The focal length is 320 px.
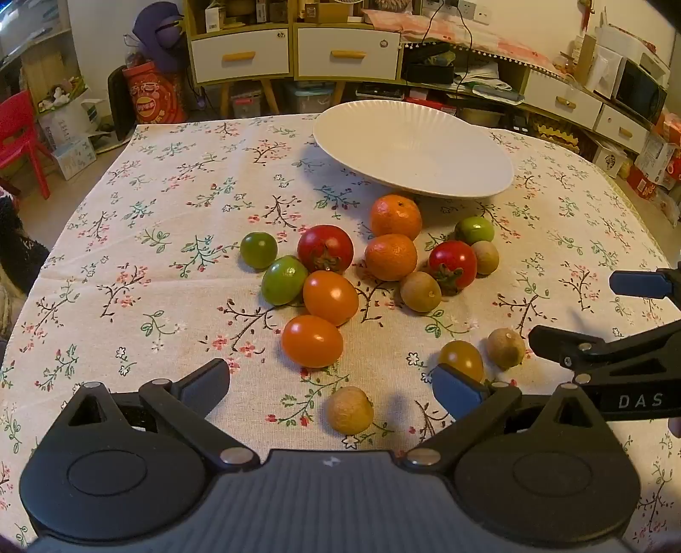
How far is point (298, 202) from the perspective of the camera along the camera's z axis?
281 mm

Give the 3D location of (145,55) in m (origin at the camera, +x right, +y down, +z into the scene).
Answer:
(-0.750, -0.954, 0.846)

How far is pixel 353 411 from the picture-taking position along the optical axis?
0.503ft

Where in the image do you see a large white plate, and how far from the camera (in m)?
(408,149), 0.338 m

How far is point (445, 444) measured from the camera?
6.3 cm

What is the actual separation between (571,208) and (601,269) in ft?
0.331

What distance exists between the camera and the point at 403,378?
18.6 cm

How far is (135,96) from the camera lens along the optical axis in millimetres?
963

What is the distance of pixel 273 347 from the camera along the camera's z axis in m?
0.197

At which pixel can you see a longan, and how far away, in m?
(349, 410), 0.153 m

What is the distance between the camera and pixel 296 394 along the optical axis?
17.9 cm

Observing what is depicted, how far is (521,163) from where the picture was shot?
1.164 ft

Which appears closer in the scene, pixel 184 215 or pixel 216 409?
pixel 216 409

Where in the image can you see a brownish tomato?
[462, 359]

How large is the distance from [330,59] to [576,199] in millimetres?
988

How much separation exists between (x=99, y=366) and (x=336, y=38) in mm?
1164

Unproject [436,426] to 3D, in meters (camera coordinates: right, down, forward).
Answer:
(0.062, 0.079, 0.167)

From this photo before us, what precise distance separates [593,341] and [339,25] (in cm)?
117.4

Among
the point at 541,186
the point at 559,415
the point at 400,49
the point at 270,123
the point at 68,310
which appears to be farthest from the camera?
the point at 400,49

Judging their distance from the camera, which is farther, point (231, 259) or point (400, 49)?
point (400, 49)
